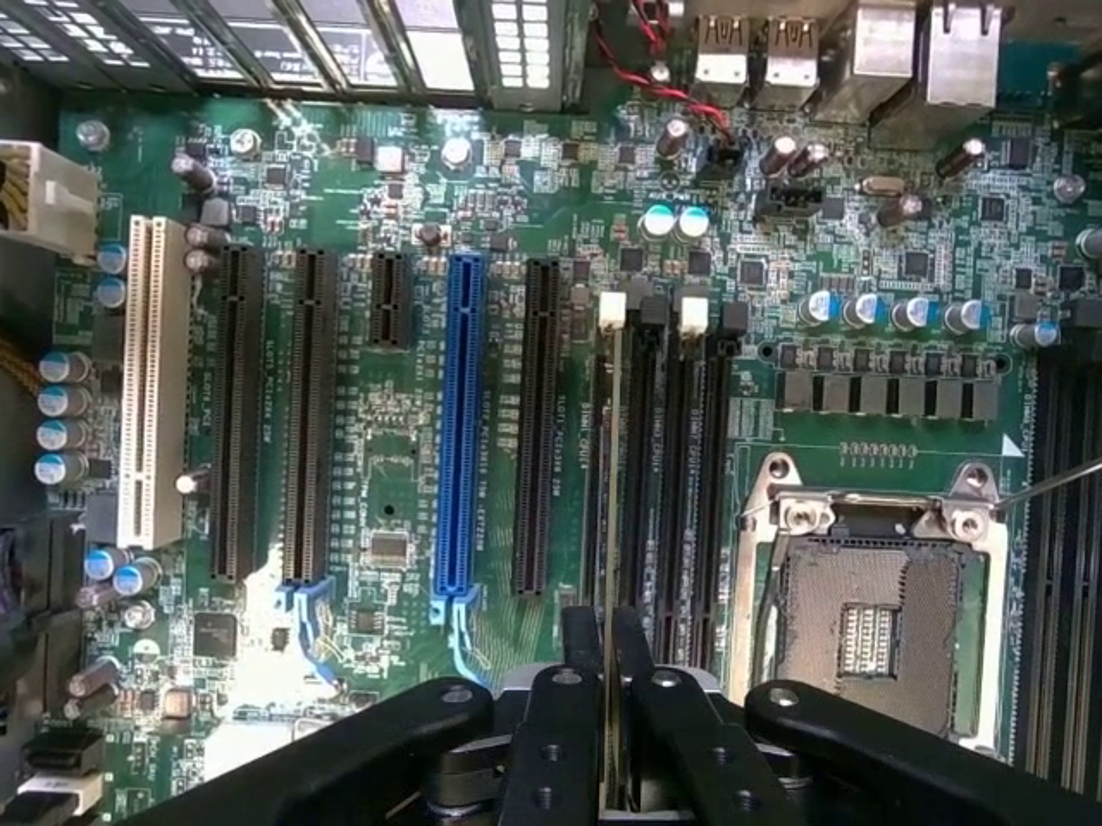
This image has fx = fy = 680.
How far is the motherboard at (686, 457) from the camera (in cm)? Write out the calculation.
True span ≈ 26.7 cm
Endpoints: (64, 457), (1027, 457)
Span in the image = 1027 − 64 = 963 px
Depth = focal length × true span / span in the image = 680 × 26.7 / 963 = 18.9 cm
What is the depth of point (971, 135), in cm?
18.6
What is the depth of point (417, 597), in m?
0.189
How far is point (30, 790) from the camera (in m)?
0.183
